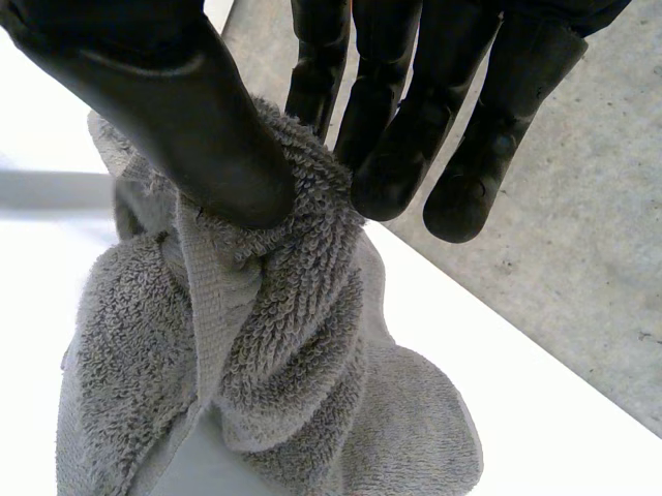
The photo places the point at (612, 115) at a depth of 56.7 centimetres.
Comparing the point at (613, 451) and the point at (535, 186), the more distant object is the point at (535, 186).
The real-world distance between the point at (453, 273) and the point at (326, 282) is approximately 63.9 centimetres.
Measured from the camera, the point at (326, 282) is 11.0 centimetres away.
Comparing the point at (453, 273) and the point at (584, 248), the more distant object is the point at (453, 273).
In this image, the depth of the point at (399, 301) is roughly 53.9 centimetres.
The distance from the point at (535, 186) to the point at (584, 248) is 11.7 centimetres.
